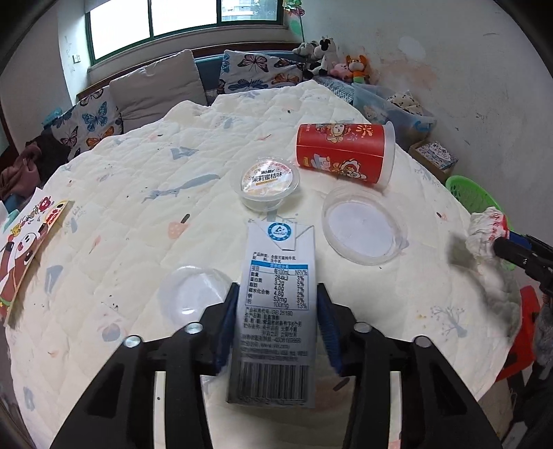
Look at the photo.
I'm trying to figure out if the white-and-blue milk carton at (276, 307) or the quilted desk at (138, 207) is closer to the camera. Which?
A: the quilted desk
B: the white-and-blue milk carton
B
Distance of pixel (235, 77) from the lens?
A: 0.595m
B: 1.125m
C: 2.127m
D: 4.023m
B
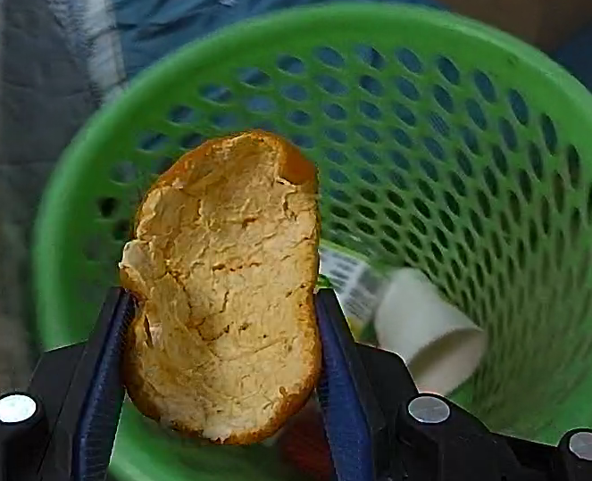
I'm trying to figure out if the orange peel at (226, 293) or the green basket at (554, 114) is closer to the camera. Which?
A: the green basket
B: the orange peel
B
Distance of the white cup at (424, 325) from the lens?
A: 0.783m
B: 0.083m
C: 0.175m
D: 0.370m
D
